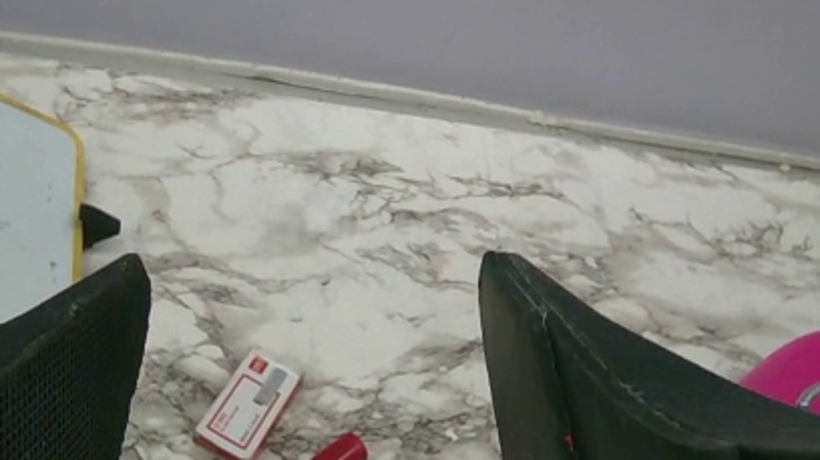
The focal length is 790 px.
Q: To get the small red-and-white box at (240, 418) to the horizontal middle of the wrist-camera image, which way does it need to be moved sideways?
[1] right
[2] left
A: [1]
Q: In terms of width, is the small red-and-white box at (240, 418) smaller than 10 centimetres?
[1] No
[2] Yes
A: [2]
